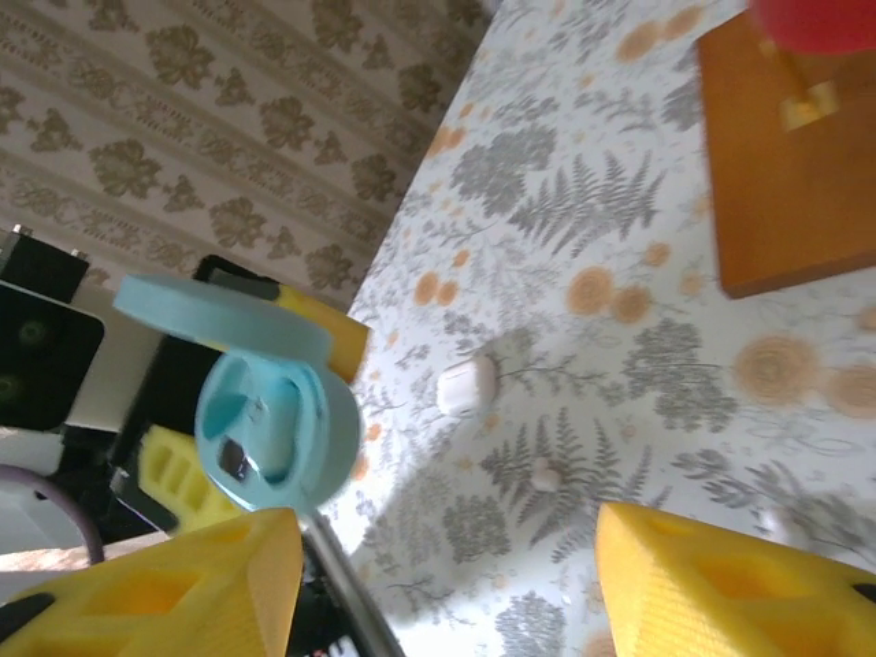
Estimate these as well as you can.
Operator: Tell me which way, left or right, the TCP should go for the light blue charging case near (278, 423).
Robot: Left.
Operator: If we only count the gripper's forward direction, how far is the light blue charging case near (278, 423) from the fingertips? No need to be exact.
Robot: 3 centimeters.
